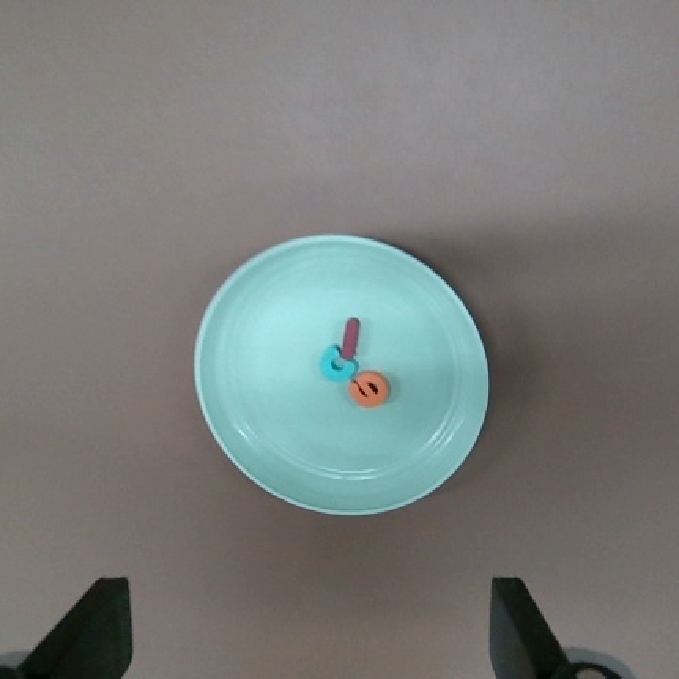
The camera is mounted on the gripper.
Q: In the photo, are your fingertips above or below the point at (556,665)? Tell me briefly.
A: The fingertips appear above the point at (556,665) in the photo.
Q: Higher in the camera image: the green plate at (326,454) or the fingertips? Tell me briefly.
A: The green plate at (326,454) is higher in the camera image.
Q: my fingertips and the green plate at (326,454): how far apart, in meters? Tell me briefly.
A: Looks like 0.274 m.
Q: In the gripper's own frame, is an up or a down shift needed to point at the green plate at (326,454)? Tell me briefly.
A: The gripper should go down.
